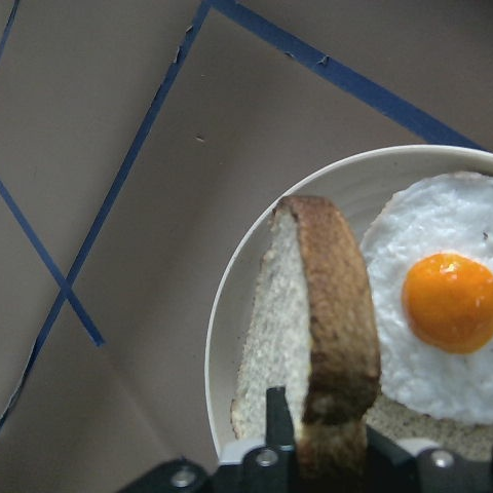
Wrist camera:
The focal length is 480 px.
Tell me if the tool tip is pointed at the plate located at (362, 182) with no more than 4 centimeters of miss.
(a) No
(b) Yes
(a) No
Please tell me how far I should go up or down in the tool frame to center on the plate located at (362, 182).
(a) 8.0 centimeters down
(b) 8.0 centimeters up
(b) 8.0 centimeters up
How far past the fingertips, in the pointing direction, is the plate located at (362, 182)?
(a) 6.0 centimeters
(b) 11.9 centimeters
(a) 6.0 centimeters
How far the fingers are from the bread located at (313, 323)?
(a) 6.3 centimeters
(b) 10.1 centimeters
(a) 6.3 centimeters
